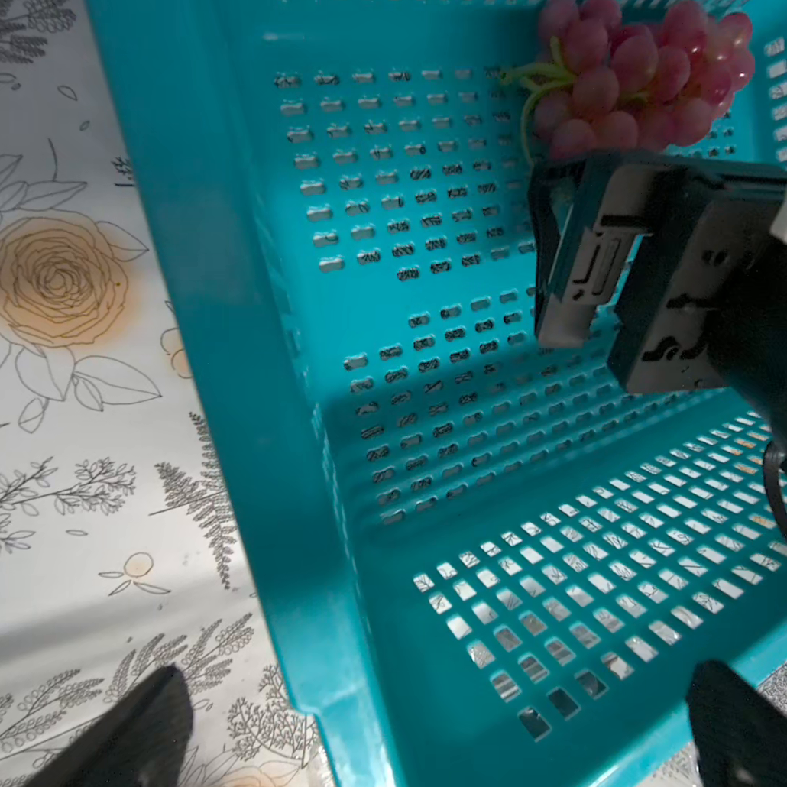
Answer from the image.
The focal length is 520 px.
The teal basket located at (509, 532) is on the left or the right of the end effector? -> right
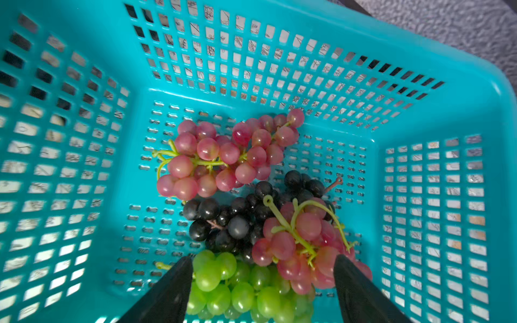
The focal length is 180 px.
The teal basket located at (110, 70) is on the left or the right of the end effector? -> left
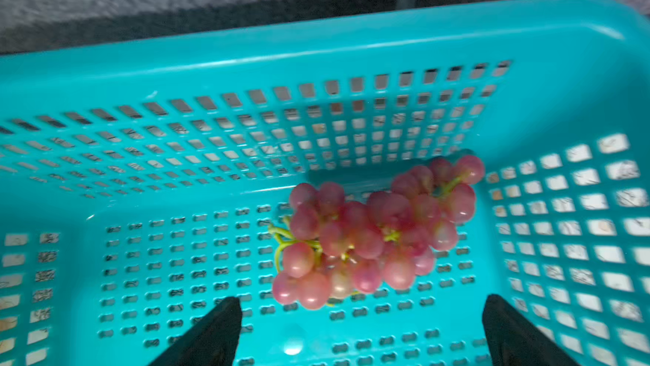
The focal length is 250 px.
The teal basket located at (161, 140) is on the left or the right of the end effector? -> left
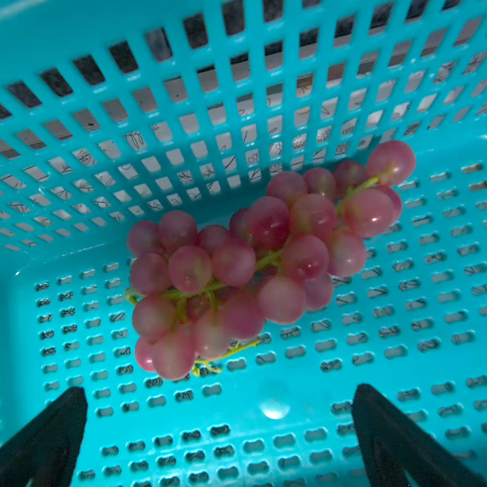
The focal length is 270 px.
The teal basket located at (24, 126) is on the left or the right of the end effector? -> left
